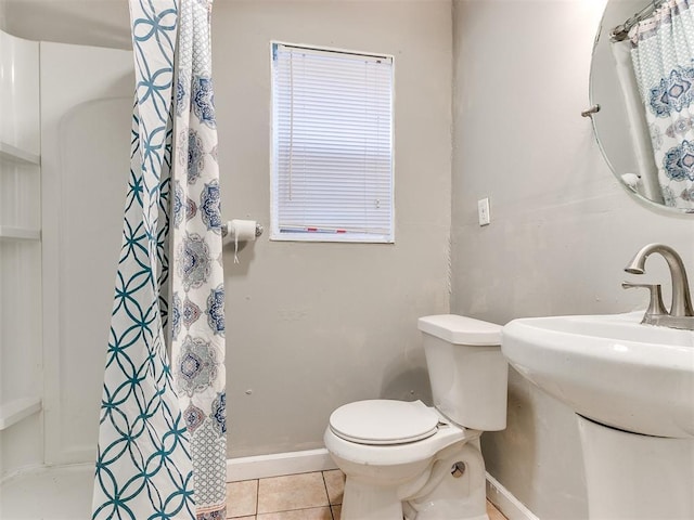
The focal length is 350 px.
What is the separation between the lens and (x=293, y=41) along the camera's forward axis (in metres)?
1.54

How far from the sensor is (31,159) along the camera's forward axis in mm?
1255

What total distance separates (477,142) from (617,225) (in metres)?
0.73

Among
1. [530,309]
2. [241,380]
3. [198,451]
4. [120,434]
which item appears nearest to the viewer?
[120,434]

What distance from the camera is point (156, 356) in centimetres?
70

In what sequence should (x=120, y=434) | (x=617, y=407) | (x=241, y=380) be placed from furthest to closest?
(x=241, y=380) → (x=120, y=434) → (x=617, y=407)

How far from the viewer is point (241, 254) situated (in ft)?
4.91

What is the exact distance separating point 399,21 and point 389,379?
1682 millimetres

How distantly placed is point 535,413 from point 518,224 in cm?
65

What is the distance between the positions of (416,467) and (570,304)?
0.68m

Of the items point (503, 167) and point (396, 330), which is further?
point (396, 330)

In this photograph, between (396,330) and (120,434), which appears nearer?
(120,434)

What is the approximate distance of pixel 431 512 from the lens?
1194mm

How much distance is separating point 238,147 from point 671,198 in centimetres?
144

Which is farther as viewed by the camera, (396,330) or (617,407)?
(396,330)

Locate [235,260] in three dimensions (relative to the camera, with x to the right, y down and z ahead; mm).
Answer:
(-471, 2, 1478)

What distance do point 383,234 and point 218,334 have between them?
902 mm

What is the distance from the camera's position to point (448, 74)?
1.70 meters

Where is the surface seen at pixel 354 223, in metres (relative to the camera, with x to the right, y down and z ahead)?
(0.03, -0.17, 1.62)

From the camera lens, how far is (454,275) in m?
1.65

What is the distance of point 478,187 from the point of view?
58.5 inches

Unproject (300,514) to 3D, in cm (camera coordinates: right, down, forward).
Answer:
(-17, 93, 128)

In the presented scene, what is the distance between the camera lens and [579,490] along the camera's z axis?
0.99 meters
